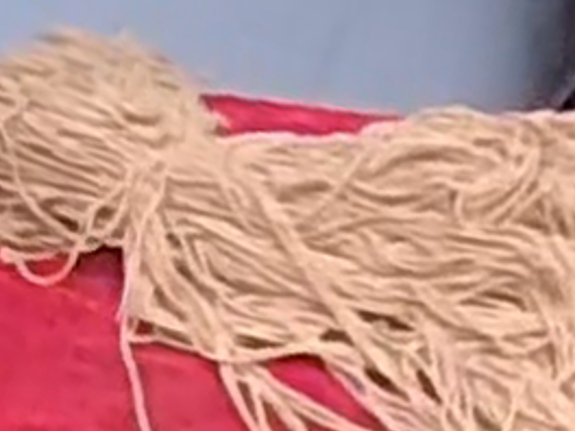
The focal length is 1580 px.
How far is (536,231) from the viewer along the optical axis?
0.52m

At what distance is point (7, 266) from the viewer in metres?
0.60

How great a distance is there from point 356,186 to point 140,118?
0.11m

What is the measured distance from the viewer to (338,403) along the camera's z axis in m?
0.50

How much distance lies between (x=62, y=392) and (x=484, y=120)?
0.17 meters

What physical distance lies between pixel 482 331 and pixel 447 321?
12mm

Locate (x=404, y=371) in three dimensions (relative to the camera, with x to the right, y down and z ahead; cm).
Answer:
(3.7, 4.9, 49.8)

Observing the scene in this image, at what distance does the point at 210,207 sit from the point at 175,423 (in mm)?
96

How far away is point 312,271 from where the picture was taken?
1.770 ft

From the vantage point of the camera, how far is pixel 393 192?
539 mm

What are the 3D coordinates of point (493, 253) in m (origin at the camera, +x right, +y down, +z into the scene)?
(0.067, 0.012, 0.515)

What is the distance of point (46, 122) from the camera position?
59.8 cm

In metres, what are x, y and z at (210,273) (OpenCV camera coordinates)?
(-0.027, 0.020, 0.552)

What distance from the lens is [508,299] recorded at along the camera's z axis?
0.51 metres

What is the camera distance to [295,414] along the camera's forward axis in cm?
49.5

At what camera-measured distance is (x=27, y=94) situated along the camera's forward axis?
61.5 centimetres
